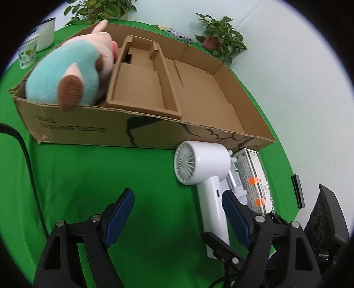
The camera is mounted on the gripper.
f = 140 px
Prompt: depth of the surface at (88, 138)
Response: About 12.3 cm.

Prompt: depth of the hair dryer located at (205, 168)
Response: About 15.3 cm.

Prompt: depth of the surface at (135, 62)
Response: About 21.3 cm.

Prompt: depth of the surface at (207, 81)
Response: About 38.6 cm.

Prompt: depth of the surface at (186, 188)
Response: About 17.9 cm.

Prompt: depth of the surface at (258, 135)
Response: About 29.8 cm.

